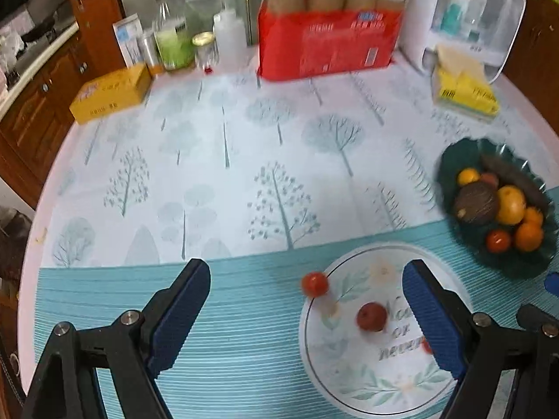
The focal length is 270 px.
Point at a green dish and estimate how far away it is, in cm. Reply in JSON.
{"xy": [464, 153], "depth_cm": 36.2}
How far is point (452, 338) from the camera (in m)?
0.066
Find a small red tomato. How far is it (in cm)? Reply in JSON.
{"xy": [315, 284], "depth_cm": 25.0}
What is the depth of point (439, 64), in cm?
45.0
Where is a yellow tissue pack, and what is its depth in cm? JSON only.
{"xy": [118, 90], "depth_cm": 41.1}
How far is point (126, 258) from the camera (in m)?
0.278
